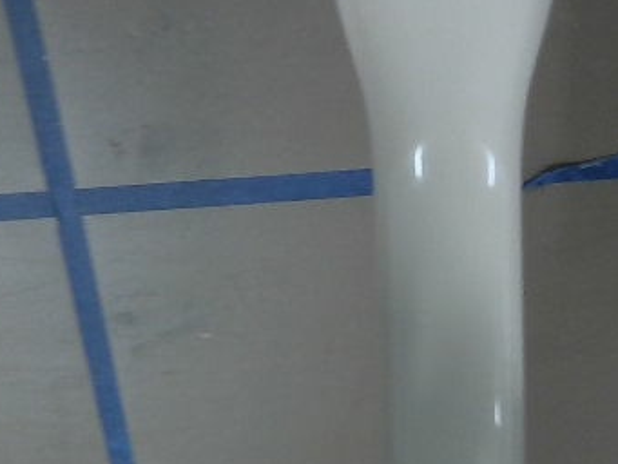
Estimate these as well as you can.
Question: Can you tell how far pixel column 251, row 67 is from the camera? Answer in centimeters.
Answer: Roughly 27.7 cm from the viewpoint.

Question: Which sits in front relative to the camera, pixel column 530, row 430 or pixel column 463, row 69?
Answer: Pixel column 463, row 69.

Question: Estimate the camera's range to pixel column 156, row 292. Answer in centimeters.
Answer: Close to 31.3 cm.

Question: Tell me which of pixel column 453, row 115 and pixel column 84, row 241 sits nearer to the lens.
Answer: Looks like pixel column 453, row 115.

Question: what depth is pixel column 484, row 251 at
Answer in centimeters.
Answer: Close to 12.4 cm.

